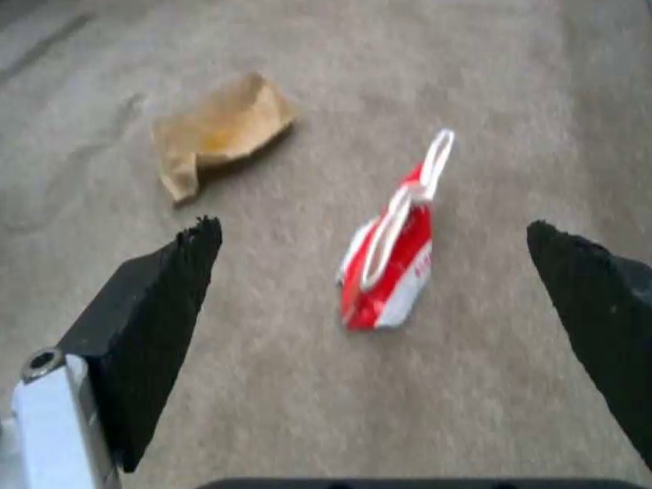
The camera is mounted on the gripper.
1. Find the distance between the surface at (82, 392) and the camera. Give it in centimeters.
7.0
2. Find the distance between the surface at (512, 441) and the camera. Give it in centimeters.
27.0
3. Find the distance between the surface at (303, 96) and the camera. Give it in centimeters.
56.5
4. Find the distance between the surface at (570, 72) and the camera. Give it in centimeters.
51.5
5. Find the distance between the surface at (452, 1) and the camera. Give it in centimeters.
68.7
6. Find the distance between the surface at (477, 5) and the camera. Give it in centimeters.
66.7
